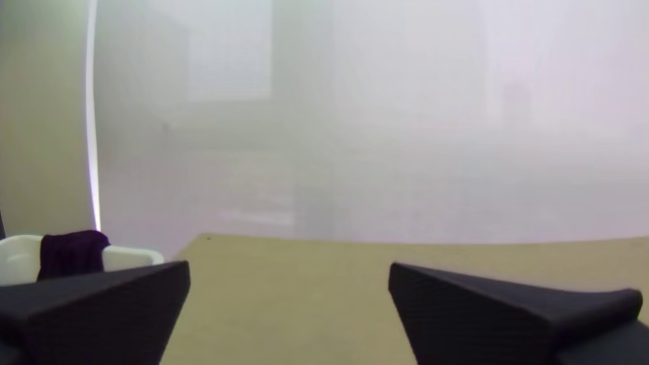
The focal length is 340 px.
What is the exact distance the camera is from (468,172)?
65.8 centimetres

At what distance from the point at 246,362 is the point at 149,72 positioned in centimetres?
65.5

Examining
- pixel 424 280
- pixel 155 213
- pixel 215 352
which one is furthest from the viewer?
pixel 155 213

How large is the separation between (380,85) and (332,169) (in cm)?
18.9

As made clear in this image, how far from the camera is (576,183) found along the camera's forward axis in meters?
0.646

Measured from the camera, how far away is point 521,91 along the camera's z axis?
0.616 m

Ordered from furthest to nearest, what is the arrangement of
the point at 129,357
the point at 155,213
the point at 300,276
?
the point at 155,213 → the point at 300,276 → the point at 129,357

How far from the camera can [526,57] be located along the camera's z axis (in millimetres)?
600

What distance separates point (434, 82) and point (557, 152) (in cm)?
33.6

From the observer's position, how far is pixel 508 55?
23.74 inches

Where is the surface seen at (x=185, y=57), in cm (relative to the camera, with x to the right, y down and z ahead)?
(-28.7, -26.6, 64.1)

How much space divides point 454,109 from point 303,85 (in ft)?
0.994

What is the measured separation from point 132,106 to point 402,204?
24.83 inches

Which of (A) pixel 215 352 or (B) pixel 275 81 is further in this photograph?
(B) pixel 275 81

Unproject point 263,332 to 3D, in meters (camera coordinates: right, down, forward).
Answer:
(-0.050, 0.131, 0.272)

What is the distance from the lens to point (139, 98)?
66.6 centimetres

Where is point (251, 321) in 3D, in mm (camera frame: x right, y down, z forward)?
(-65, 127, 287)

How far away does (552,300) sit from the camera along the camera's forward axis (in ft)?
0.178

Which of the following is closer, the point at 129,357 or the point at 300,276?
the point at 129,357

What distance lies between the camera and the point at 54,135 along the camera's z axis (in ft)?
2.305

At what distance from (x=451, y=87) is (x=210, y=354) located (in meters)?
0.613

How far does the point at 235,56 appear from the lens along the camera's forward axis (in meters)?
0.636

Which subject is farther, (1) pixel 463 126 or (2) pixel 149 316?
(1) pixel 463 126
